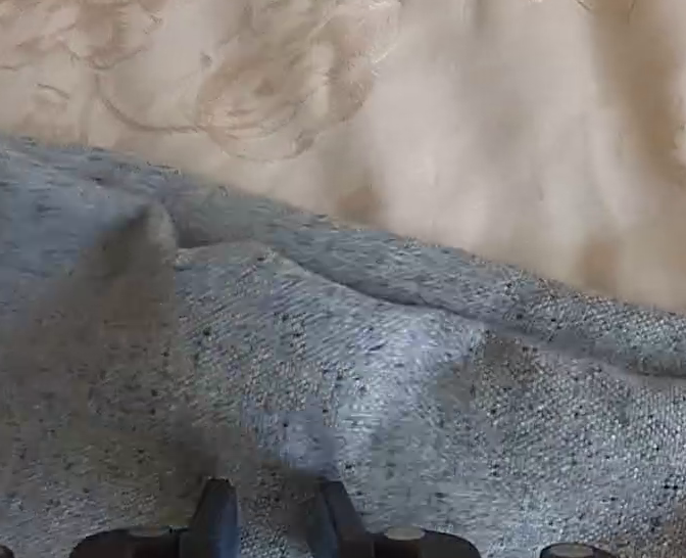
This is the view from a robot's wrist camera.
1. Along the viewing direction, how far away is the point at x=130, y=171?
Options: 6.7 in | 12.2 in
6.7 in
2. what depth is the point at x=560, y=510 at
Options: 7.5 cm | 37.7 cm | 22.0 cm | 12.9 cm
12.9 cm
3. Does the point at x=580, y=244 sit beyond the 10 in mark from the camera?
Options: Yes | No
No
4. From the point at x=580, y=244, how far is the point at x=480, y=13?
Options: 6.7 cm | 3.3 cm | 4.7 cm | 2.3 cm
6.7 cm
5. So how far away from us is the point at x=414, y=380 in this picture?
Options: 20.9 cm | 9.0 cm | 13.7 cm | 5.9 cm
13.7 cm
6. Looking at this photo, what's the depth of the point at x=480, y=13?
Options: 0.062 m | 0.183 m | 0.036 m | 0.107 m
0.183 m
